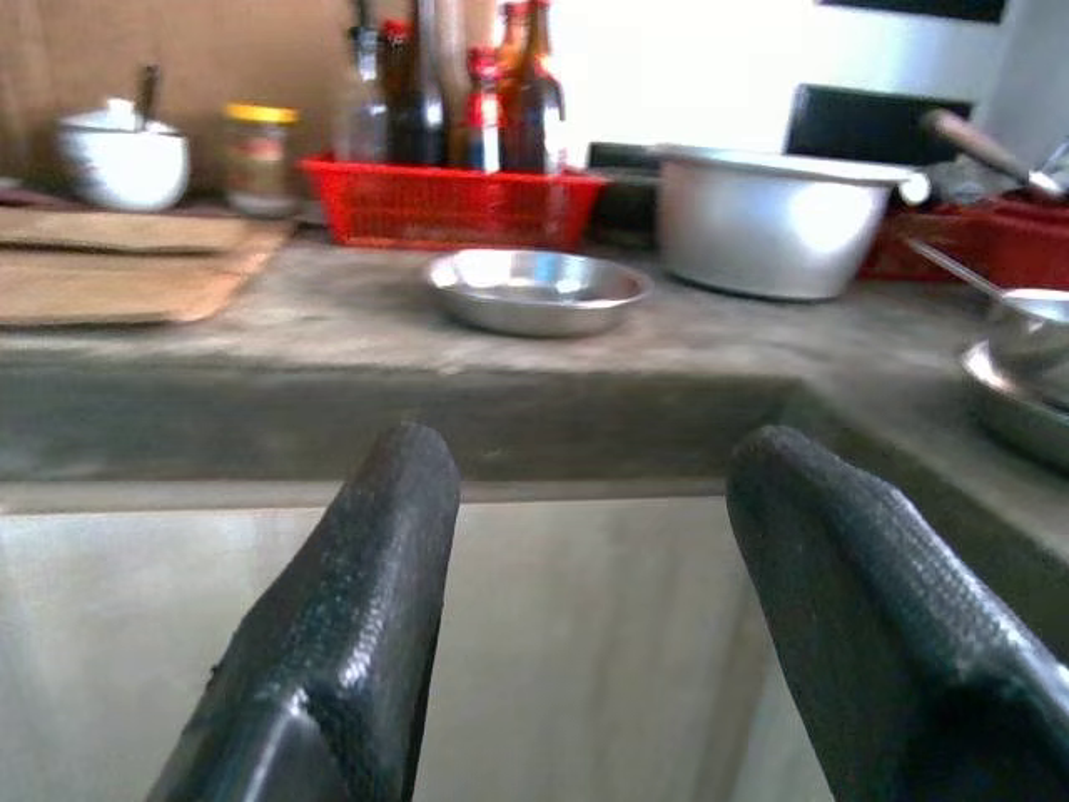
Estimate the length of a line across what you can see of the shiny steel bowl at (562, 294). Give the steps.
Actual span ≈ 15.7 cm
Opposite edges: (434, 290), (641, 297)
Span in pixels = √((641 - 434)² + (297 - 290)²) = 207 px
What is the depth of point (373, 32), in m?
0.67
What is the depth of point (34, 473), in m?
0.39
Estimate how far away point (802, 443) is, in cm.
9.0
